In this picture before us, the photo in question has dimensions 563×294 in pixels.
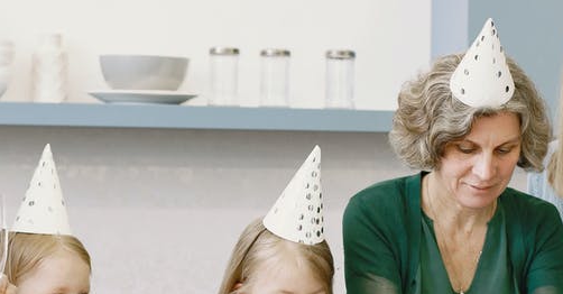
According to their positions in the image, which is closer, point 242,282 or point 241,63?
point 242,282

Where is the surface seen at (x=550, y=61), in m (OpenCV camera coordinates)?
(0.69, -0.22, 3.39)

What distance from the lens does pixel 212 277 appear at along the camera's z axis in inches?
145

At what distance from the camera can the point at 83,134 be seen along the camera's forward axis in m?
3.61

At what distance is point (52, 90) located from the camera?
3426mm

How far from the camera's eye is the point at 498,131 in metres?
2.14

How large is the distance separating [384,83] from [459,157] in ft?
5.12

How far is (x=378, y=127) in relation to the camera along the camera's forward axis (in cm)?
343

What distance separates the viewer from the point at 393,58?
12.2 ft

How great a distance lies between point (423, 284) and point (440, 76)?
13.7 inches

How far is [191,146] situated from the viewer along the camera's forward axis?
3671 mm

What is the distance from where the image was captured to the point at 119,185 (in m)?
3.65

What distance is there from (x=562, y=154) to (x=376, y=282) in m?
0.52

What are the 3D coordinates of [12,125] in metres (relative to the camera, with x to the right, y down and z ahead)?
(-0.71, -0.06, 3.48)

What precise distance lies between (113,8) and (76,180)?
481mm

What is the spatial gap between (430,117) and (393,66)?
1554 millimetres

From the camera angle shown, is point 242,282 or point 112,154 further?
point 112,154

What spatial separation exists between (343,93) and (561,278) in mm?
1368

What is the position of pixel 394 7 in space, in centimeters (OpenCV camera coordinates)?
(32, -39, 373)

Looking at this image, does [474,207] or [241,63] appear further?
[241,63]

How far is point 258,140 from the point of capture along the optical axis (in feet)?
12.1
